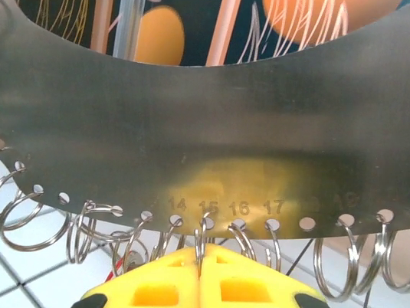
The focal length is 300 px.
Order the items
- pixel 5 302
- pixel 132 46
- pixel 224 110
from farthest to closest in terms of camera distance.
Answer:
pixel 132 46, pixel 5 302, pixel 224 110

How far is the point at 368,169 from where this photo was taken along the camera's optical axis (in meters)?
0.077

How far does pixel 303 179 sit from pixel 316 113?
1.8cm

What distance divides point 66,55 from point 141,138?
0.032 meters

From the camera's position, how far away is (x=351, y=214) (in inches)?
3.22

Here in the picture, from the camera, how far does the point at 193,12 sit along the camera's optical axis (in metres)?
0.652

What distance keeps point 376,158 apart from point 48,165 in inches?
3.78

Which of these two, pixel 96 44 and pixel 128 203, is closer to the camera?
pixel 128 203

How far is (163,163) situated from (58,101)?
0.037 meters

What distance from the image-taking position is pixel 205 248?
8.6 cm

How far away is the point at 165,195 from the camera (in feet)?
0.303

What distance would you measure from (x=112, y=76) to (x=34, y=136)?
0.035m

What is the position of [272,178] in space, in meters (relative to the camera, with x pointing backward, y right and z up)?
(-0.085, 0.019, -0.007)

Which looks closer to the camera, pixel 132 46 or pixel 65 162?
pixel 65 162

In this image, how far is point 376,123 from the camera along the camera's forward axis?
74mm

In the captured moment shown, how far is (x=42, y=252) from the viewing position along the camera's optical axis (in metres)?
0.350

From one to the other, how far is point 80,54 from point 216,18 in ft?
1.967

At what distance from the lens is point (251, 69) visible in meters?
0.076

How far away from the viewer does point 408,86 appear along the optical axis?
69 millimetres

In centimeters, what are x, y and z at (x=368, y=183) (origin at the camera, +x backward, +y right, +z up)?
(-7.8, 4.2, -0.8)

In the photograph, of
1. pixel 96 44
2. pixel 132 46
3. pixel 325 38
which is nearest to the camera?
pixel 325 38

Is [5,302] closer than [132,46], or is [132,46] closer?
[5,302]

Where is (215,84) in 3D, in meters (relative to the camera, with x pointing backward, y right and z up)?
(-0.079, 0.003, 0.018)
